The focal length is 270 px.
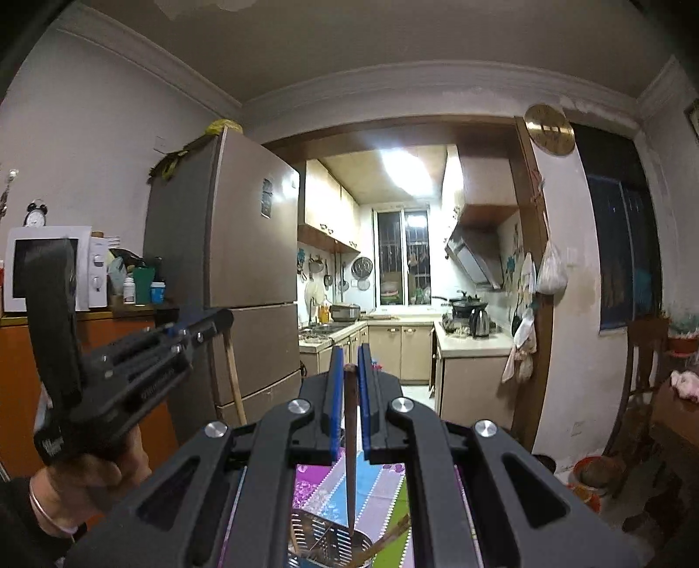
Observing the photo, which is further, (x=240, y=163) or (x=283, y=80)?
(x=283, y=80)

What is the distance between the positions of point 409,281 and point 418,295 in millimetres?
230

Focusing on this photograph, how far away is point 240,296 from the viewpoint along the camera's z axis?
37.53 inches

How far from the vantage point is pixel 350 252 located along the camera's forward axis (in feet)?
11.604

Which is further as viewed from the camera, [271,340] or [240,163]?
[271,340]

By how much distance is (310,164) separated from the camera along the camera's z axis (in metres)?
2.011

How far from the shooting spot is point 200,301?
33.03 inches

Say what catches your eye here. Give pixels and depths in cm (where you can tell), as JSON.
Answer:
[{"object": "dark chopstick", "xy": [350, 459]}, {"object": "microwave", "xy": [97, 279]}, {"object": "perforated metal utensil holder", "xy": [320, 535]}, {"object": "tall fridge", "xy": [244, 271], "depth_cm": 97.1}, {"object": "orange cabinet", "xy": [117, 332]}]

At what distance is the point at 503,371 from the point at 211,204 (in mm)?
1723

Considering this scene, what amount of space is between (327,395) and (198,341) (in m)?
0.122

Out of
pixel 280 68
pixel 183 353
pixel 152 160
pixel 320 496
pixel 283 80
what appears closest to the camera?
pixel 183 353

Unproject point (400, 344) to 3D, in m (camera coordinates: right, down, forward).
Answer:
(0.562, 0.638, 2.998)

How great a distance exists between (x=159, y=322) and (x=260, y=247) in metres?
0.531

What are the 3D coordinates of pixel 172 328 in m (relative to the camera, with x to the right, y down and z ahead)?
(-0.133, 0.029, 0.166)

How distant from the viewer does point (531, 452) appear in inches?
42.02

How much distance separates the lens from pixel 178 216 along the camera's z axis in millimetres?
911

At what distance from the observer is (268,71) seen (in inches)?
48.50

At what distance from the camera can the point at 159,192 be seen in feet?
3.273
